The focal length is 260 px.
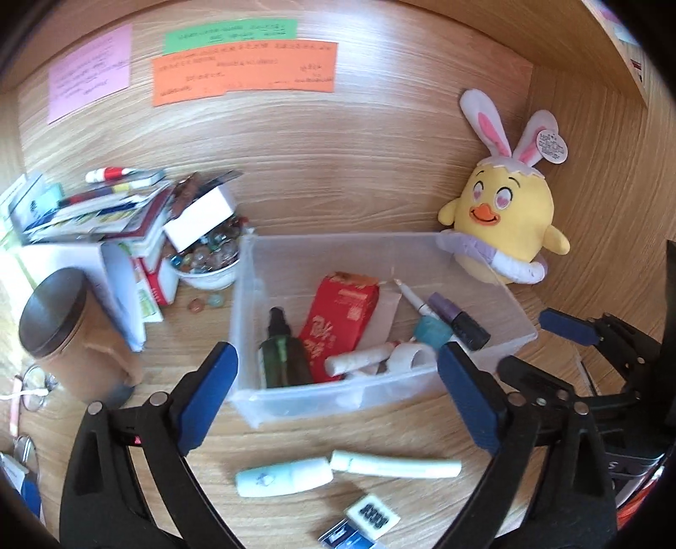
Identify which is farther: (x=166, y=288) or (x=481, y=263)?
(x=481, y=263)

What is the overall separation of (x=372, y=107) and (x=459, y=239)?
19.6cm

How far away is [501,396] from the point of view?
0.068 m

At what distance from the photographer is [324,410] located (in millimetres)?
183

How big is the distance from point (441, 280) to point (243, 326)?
0.861ft

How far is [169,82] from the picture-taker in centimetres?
17.9

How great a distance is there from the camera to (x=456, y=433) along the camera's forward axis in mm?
187

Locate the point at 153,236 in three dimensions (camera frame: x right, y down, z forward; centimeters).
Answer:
(-18.4, -3.7, 21.0)

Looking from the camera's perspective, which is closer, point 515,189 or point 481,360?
point 481,360

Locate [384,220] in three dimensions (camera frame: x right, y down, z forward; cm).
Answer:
(7.1, -8.1, 38.5)

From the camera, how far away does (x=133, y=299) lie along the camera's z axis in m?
0.204

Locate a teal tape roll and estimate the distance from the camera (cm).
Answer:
(431, 332), 23.9 cm

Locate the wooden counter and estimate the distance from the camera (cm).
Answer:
(394, 429), 19.2 cm

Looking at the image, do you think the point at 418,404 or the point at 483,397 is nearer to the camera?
the point at 483,397

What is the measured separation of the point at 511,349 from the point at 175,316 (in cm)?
34.8

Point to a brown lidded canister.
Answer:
[64,330]

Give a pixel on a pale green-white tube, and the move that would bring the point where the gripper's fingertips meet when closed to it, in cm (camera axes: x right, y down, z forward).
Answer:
(283,477), offset (-3.9, 11.4, 1.3)

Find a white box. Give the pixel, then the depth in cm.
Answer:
(199,220), 23.1 cm

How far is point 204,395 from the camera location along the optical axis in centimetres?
7.6

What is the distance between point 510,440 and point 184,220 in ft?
0.938

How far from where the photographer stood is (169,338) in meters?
0.232

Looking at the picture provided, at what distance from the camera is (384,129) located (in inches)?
11.43

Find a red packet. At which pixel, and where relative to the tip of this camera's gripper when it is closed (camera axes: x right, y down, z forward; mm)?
[340,321], offset (3, 9, 103)
